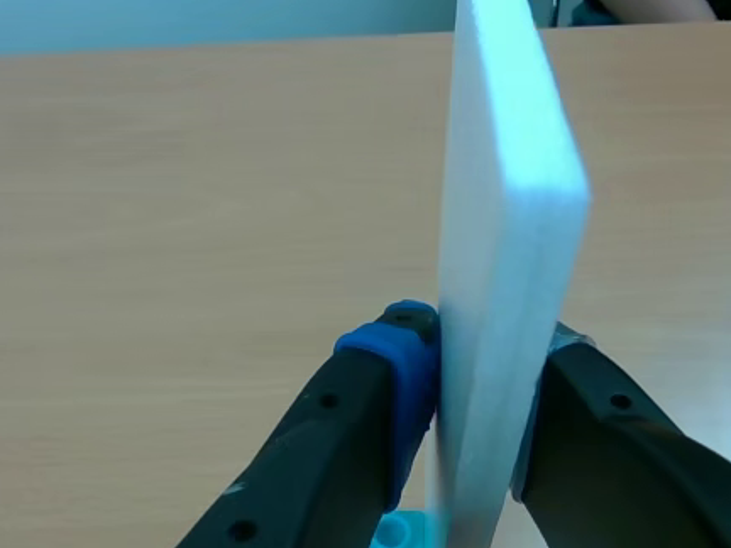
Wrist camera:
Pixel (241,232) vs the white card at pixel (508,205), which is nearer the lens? white card at pixel (508,205)
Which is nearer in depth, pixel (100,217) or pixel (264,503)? pixel (264,503)
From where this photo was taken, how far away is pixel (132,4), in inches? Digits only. 29.6
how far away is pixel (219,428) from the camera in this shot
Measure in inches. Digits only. 9.5
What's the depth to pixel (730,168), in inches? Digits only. 12.8
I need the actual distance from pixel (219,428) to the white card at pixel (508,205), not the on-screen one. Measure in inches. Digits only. 8.0
